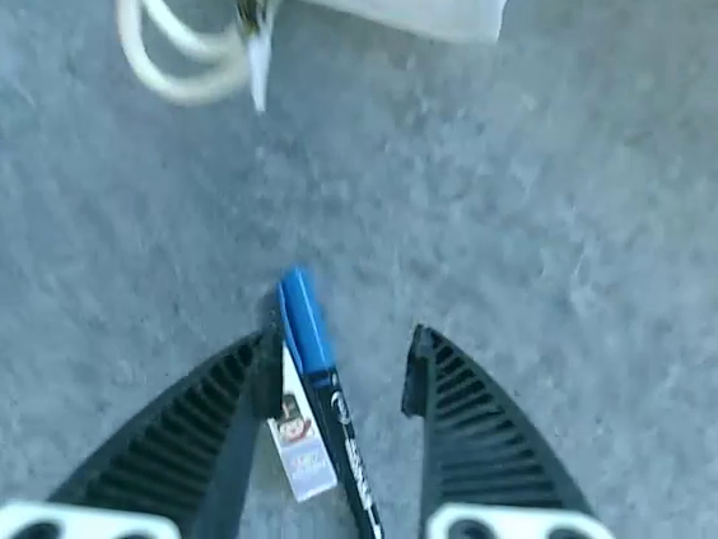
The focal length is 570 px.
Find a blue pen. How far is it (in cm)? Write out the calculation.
Pixel: (306, 334)
Edges: (313, 409), (345, 400)
Size in pixels = sqrt((345 - 313)^2 + (409 - 400)^2) = 33 px
True size: about 1.2 cm
Depth = focal length * true size / size in pixels = 570 * 1.2 / 33 = 20.7 cm
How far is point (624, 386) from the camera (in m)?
0.224
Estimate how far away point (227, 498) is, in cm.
9.3
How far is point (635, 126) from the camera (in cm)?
25.5
